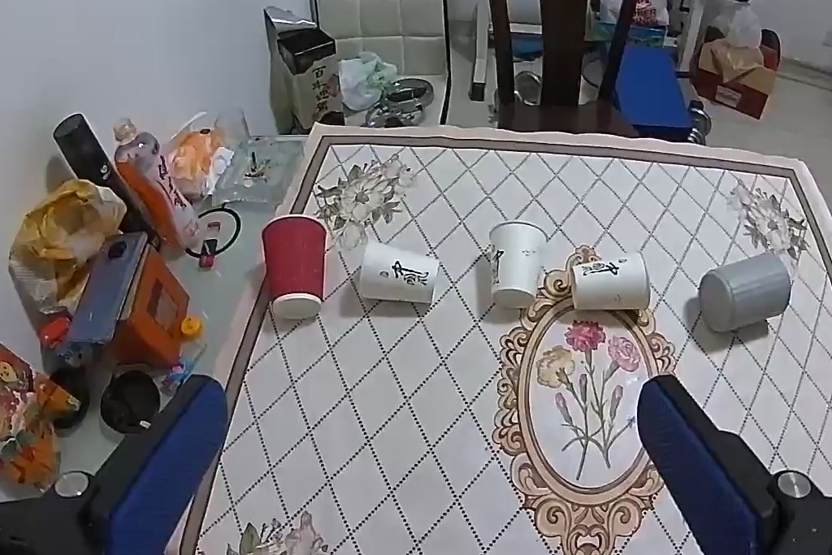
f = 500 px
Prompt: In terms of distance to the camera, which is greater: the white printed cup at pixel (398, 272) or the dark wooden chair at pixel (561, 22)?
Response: That would be the dark wooden chair.

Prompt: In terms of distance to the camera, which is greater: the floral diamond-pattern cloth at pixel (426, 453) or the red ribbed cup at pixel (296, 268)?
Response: That would be the red ribbed cup.

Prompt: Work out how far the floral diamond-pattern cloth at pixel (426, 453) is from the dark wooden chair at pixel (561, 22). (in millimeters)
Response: I'd say 1156 mm.

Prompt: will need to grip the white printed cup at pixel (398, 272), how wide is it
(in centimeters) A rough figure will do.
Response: Maybe 6 cm.

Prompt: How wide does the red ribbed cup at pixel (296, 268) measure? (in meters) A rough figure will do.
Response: It's about 0.07 m across.

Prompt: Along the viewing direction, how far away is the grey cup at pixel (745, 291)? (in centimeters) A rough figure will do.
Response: Looks like 50 cm.

